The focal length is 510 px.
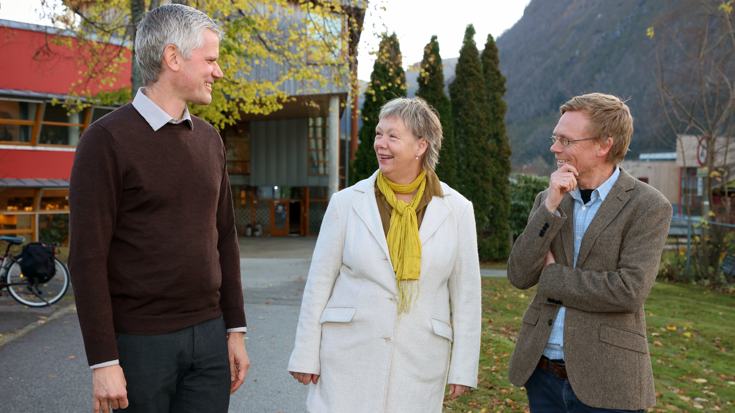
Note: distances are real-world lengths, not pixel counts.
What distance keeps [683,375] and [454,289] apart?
178 inches

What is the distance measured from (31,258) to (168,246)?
6585 millimetres

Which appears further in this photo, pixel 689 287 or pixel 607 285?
pixel 689 287

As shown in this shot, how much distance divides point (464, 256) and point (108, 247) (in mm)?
1551

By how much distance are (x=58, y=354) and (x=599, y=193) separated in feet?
18.1

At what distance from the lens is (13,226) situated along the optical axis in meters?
17.3

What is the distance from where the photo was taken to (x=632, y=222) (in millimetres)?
2137

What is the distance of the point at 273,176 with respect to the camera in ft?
95.5

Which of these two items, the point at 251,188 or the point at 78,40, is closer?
the point at 78,40

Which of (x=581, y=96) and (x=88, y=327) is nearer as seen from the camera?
(x=88, y=327)

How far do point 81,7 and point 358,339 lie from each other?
15.0 m

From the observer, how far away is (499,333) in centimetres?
708

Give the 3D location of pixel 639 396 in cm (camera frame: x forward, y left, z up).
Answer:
(203, -109, -76)

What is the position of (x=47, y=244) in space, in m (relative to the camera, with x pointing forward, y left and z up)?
(7.49, 4.73, -0.56)

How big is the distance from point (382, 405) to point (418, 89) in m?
14.9

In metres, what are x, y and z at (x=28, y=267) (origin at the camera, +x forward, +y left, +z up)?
(7.07, 4.74, -0.86)

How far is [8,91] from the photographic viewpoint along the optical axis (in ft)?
52.5

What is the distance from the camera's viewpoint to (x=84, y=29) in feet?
39.1

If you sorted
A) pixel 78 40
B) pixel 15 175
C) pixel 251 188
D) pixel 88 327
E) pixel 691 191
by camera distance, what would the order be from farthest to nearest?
1. pixel 691 191
2. pixel 251 188
3. pixel 15 175
4. pixel 78 40
5. pixel 88 327

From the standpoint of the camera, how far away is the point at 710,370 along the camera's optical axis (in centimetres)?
581

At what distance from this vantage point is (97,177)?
1.75 m

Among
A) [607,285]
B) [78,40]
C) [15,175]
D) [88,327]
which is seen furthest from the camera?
[15,175]

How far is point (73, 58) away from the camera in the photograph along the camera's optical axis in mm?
12883
